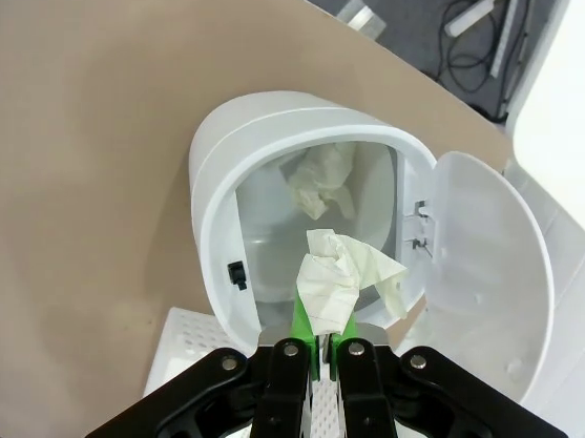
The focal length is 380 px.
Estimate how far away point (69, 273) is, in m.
0.265
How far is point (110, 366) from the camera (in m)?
0.309
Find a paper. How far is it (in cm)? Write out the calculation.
Pixel: (319, 175)
Endpoints: (288, 180), (346, 180)
Size in pixels = 346 − 288 = 58 px
Real size ≈ 4.6 cm
Distance from the camera = focal length × real size / size in pixels = 380 × 4.6 / 58 = 30.1 cm
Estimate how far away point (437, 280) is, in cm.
20.0
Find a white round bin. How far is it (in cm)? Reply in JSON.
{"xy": [250, 196], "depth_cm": 29.8}
